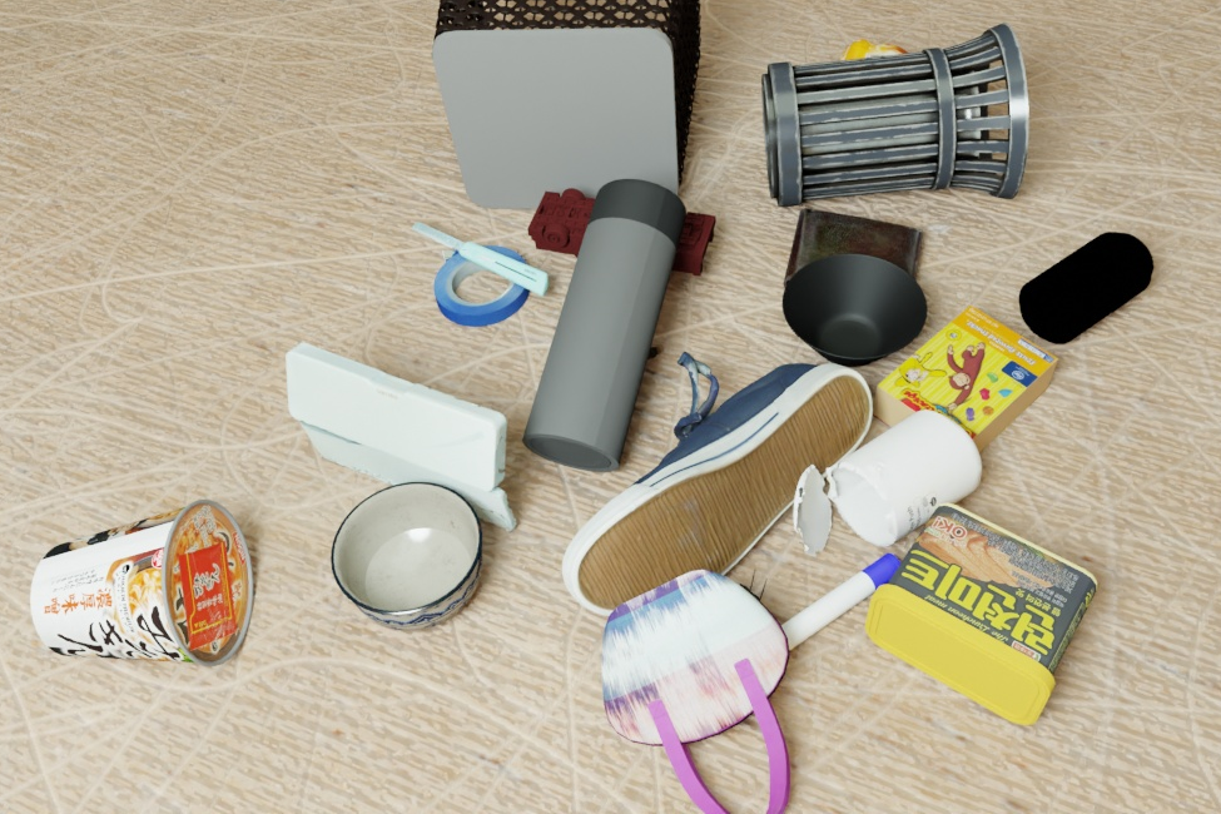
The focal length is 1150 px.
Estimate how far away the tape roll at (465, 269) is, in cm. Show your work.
Edges: (433, 290), (528, 290)
True size parallel to the image plane ≈ 9.2 cm
Size in pixels = 528 − 433 = 95 px
Depth = focal length × true size / size in pixels = 1150 × 9.2 / 95 = 111.4 cm
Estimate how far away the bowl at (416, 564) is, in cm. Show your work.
Edges: (330, 555), (481, 555)
True size parallel to the image plane ≈ 11.8 cm
Size in pixels = 481 − 330 = 151 px
Depth = focal length × true size / size in pixels = 1150 × 11.8 / 151 = 89.9 cm
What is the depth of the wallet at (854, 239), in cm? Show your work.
Edges: (793, 241), (919, 259)
True size parallel to the image plane ≈ 12.1 cm
Size in pixels = √((919 − 793)² + (259 − 241)²) = 127 px
Depth = focal length × true size / size in pixels = 1150 × 12.1 / 127 = 109.6 cm
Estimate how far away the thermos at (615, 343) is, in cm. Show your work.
Edges: (646, 181), (567, 466)
True size parallel to the image plane ≈ 25.2 cm
Size in pixels = √((646 − 567)² + (466 − 181)²) = 296 px
Depth = focal length × true size / size in pixels = 1150 × 25.2 / 296 = 97.9 cm
